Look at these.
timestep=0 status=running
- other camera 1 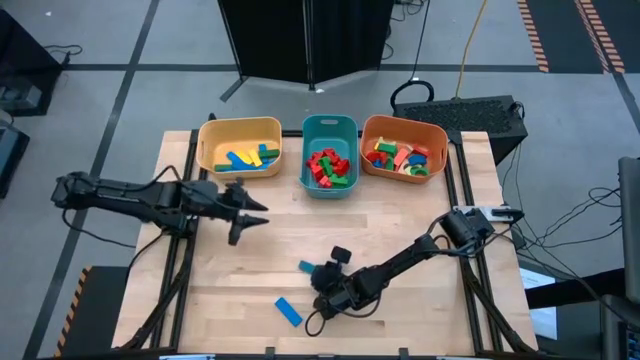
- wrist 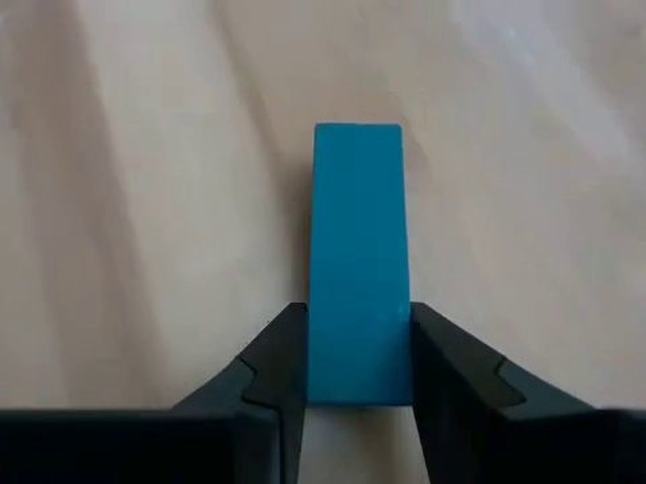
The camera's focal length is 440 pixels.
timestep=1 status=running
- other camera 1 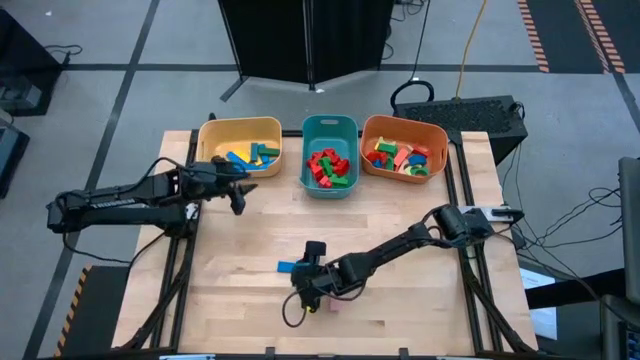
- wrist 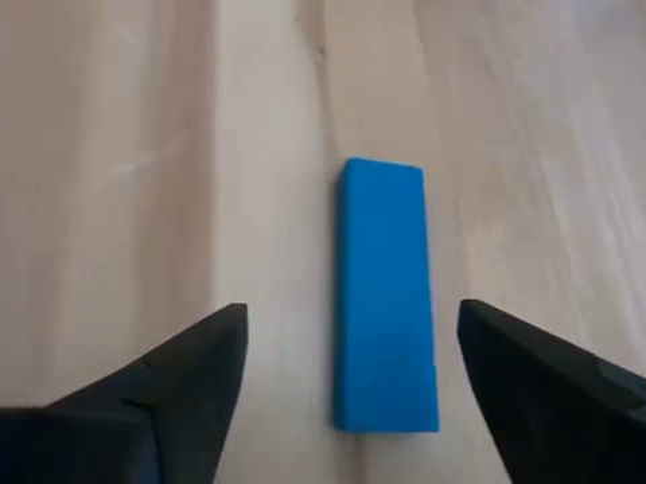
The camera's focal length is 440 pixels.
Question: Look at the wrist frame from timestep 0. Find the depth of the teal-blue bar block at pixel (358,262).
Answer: About 0.103 m

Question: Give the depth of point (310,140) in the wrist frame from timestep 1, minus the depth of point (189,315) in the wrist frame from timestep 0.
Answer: 0.062 m

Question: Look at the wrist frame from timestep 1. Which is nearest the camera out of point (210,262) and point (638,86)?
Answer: Point (210,262)

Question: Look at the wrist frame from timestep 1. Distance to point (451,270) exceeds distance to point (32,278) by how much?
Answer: About 0.033 m

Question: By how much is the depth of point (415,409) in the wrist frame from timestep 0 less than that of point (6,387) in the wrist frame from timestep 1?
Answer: 0.027 m

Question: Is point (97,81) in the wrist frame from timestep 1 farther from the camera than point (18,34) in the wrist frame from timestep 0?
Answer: Yes

